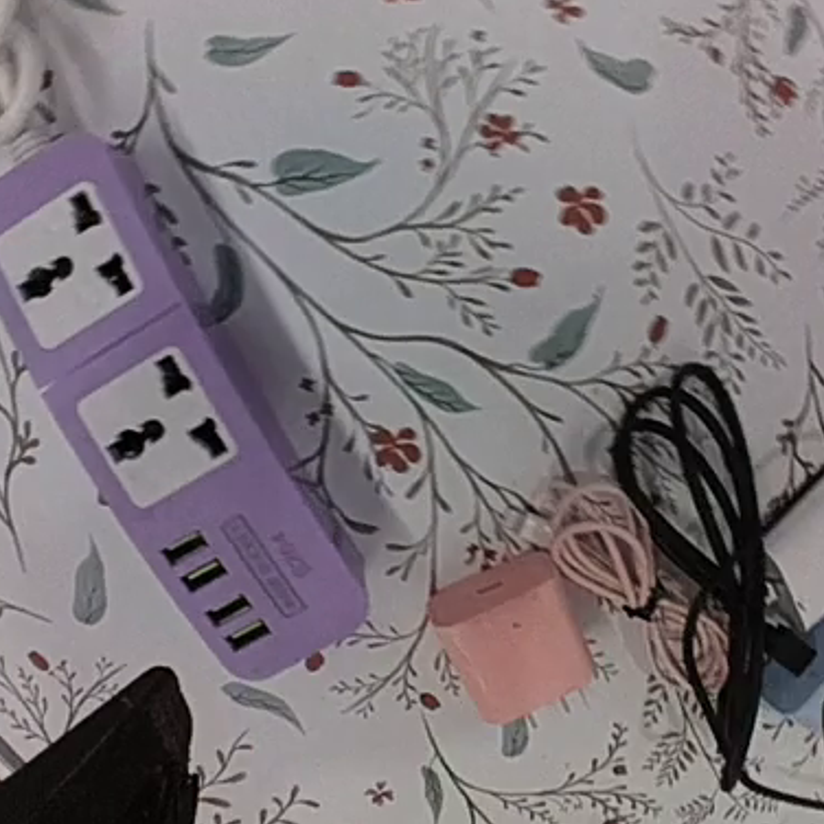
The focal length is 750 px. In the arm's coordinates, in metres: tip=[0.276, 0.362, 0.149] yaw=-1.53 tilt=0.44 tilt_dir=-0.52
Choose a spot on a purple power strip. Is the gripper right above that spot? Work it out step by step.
Purple power strip: pixel (93, 294)
Spot straight below the gripper: (395, 474)
Error right in the image ≈ -0.082 m
Error up in the image ≈ 0.059 m
Image right, in the arm's axes = (cos(yaw), sin(yaw)) = (cos(-1.53), sin(-1.53)) = (0.041, -0.999)
Image up, in the arm's axes = (-sin(yaw), cos(yaw)) = (0.999, 0.041)
Move = error right × image right + error up × image up = -0.082 × (0.041, -0.999) + 0.059 × (0.999, 0.041) = (0.056, 0.084) m
Target = tip + move = (0.276, 0.362) + (0.056, 0.084) = (0.332, 0.446) m
Distance to move = √(0.056² + 0.084²) = 0.101 m
Lined up (within 0.02 m)? 0.101 ≥ 0.02, so no
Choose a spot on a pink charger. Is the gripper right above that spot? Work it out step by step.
Pink charger: pixel (507, 630)
Spot straight below the gripper: (395, 474)
Error right in the image ≈ 0.028 m
Error up in the image ≈ -0.044 m
Image right, in the arm's axes = (cos(yaw), sin(yaw)) = (cos(-1.53), sin(-1.53)) = (0.041, -0.999)
Image up, in the arm's axes = (-sin(yaw), cos(yaw)) = (0.999, 0.041)
Move = error right × image right + error up × image up = 0.028 × (0.041, -0.999) + (-0.044) × (0.999, 0.041) = (-0.043, -0.030) m
Target = tip + move = (0.276, 0.362) + (-0.043, -0.030) = (0.233, 0.332) m
Distance to move = √((-0.043)² + (-0.030)²) = 0.052 m
Lined up (within 0.02 m)? 0.052 ≥ 0.02, so no
